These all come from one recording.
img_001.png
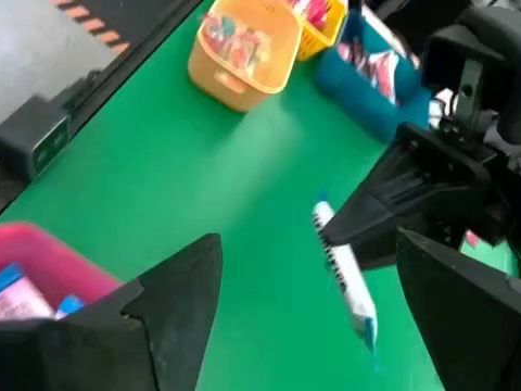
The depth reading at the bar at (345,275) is 168 mm.
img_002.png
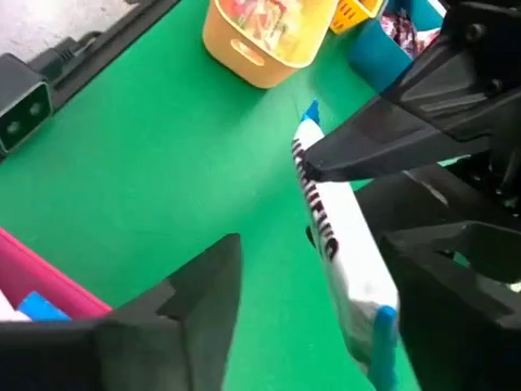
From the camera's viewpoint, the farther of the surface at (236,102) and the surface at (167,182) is the surface at (236,102).
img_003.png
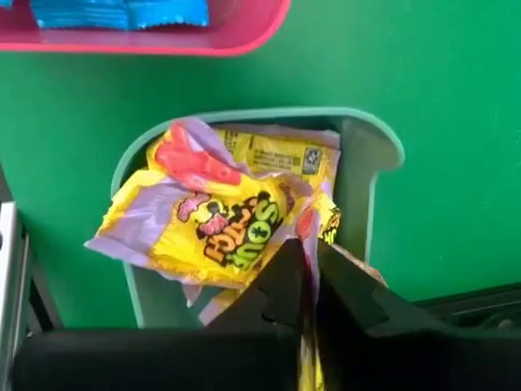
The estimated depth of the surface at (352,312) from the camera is 63 mm.
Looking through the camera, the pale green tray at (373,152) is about 142 mm away.
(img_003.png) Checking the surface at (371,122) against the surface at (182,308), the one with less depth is the surface at (371,122).
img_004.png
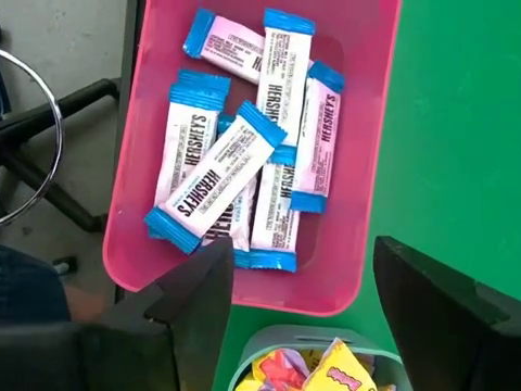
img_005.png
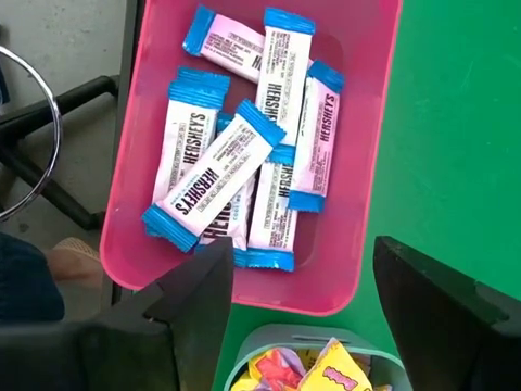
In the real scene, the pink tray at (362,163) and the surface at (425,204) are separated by 87 mm, point to point.
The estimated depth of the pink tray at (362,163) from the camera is 190 mm.
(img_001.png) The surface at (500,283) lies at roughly 70 mm from the camera.
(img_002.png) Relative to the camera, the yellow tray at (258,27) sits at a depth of 330 mm.
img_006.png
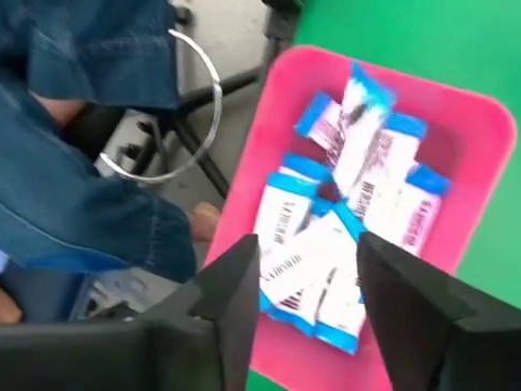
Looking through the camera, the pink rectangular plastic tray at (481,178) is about 179 mm away.
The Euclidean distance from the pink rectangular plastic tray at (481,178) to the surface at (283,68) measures 121 mm.
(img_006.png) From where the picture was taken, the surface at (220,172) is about 1139 mm away.
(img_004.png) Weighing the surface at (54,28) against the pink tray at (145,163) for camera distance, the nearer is the pink tray at (145,163).
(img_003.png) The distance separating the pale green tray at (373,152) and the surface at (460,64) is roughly 85 mm.
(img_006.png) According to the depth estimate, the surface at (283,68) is 195 mm from the camera.
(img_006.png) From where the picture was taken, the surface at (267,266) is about 240 mm away.
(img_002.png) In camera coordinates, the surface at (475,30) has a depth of 108 mm.
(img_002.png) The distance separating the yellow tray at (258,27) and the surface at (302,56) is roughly 48 mm.
